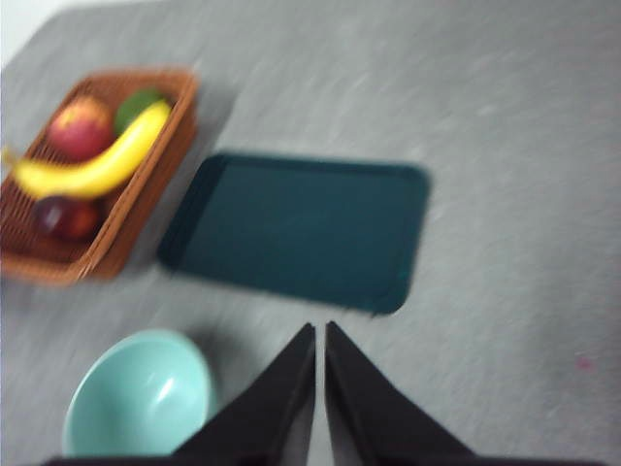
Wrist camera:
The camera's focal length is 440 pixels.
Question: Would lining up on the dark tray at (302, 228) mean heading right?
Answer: No

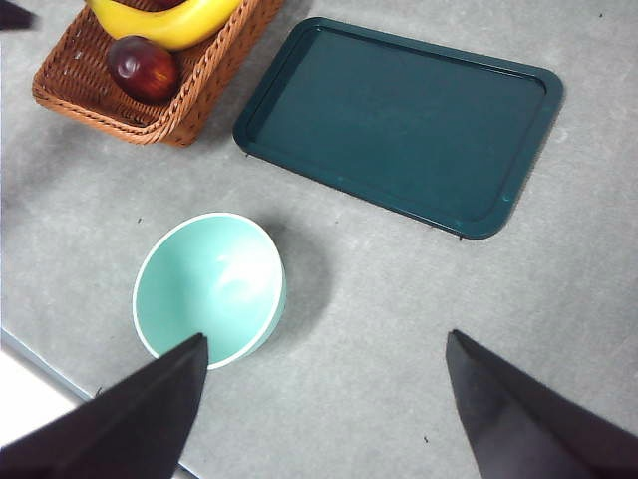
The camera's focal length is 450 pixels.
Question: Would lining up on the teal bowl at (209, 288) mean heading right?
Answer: No

